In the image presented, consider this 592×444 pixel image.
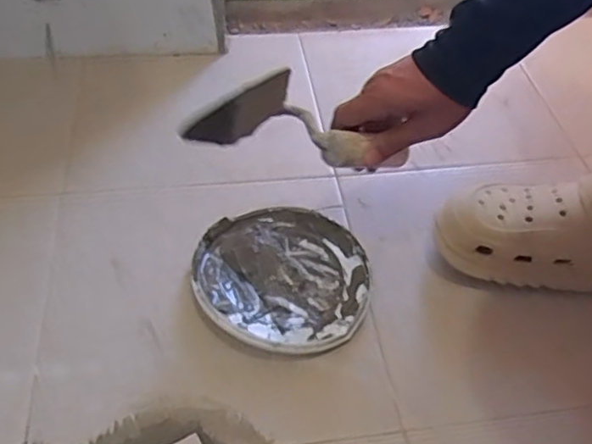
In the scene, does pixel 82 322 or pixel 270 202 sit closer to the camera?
pixel 82 322

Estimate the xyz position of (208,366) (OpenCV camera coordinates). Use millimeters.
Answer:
(-76, 125, 518)

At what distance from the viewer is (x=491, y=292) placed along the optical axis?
1.916 ft

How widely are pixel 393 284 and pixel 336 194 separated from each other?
0.130 meters

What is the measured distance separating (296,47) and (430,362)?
0.493m

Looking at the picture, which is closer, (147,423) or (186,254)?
(147,423)

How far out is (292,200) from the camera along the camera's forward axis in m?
0.656

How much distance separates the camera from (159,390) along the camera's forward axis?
19.77 inches

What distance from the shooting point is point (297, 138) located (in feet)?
2.298

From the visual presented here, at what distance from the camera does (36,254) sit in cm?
58.3

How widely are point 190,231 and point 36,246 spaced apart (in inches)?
5.85

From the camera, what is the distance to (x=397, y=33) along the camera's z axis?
0.871m

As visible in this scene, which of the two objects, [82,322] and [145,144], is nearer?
[82,322]

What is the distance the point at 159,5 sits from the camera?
829 millimetres

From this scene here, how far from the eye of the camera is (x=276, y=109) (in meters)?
0.523

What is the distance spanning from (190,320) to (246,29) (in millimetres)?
503

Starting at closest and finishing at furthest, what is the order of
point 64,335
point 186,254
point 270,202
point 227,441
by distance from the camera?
1. point 227,441
2. point 64,335
3. point 186,254
4. point 270,202

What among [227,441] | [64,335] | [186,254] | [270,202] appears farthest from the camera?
[270,202]

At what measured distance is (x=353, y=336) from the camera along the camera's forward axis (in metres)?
0.541

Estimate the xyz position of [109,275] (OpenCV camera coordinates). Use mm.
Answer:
(-175, 51, 565)

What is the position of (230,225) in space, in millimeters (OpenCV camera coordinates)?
(-66, 4, 607)

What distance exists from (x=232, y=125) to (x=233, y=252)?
0.474 feet

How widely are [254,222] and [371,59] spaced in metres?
0.349
